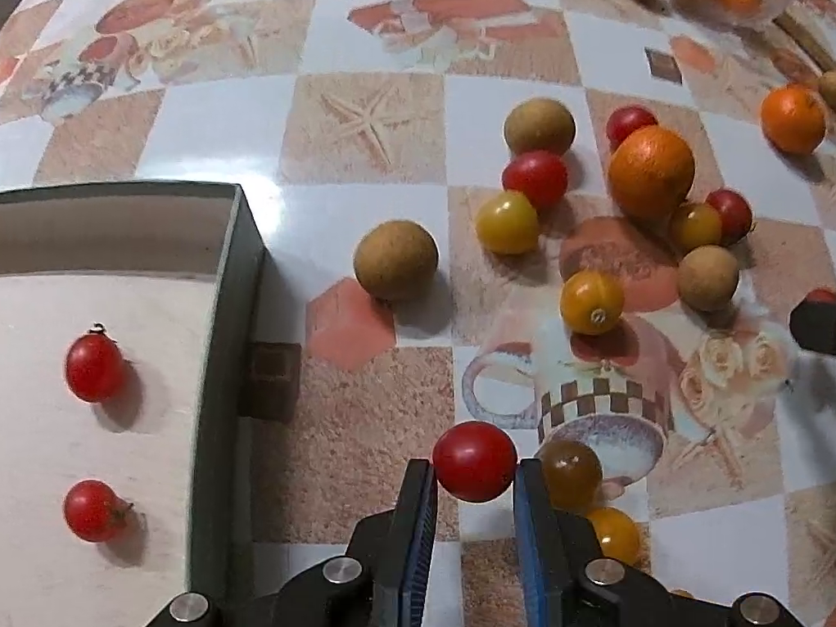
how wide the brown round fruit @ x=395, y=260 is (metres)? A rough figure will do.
Looks like 0.03 metres.
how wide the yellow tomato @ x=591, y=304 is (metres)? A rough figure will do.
Looks like 0.02 metres.
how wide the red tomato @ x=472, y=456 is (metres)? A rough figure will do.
Looks like 0.02 metres.
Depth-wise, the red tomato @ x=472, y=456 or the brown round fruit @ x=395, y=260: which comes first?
That's the red tomato.
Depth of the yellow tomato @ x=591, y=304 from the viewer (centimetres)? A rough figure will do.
About 16 centimetres from the camera.
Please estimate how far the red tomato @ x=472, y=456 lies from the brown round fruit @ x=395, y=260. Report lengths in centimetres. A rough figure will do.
I get 7 centimetres.
